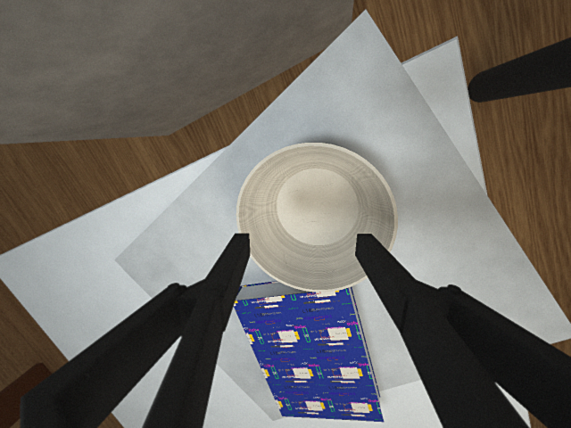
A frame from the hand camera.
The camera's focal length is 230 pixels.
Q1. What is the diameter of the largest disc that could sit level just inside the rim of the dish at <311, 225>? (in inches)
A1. 5.6

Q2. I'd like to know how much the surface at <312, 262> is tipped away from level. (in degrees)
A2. 60

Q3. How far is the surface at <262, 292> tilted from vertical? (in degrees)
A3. 1

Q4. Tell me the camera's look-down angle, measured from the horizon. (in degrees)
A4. 66

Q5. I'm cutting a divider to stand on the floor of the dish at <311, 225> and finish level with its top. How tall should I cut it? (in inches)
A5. 1.8

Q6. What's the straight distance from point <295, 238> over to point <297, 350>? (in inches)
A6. 5.8

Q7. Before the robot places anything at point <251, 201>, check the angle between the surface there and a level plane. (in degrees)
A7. 62

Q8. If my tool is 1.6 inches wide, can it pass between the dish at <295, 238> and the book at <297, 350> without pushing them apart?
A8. no

